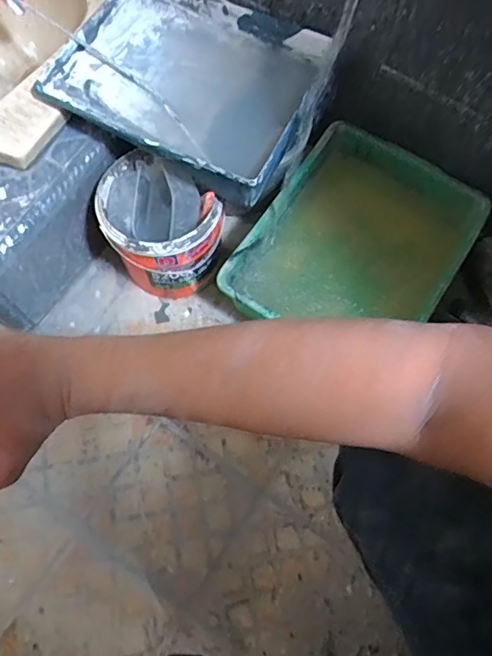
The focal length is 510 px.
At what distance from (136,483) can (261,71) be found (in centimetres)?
67.2

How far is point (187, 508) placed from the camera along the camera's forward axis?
78.8cm

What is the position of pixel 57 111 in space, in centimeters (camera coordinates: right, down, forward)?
(-27.1, -31.1, 74.8)

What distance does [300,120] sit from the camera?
671 mm

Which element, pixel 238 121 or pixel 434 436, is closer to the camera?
pixel 434 436

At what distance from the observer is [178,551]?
760mm

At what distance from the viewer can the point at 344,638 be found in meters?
0.717

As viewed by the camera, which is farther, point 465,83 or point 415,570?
point 465,83

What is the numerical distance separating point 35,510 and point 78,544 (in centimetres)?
8.7

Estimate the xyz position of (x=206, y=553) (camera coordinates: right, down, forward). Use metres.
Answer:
(-0.059, 0.336, 0.762)

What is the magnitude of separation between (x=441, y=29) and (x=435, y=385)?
60.8cm

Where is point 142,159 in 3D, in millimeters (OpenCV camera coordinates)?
(-163, -266, 820)

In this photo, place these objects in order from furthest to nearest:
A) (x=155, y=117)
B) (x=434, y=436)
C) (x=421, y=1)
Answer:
(x=155, y=117) → (x=421, y=1) → (x=434, y=436)

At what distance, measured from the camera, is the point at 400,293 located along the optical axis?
84.7 cm

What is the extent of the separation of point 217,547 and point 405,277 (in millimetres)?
519

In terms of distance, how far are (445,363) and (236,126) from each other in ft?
1.836

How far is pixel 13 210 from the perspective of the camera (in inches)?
29.17

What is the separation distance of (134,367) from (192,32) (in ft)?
2.234

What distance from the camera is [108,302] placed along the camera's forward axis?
91.2cm

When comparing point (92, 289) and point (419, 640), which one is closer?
point (419, 640)

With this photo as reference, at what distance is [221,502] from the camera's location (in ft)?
2.599

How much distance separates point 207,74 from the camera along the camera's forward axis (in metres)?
0.792

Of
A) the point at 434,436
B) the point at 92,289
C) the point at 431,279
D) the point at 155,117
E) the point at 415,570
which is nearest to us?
the point at 434,436
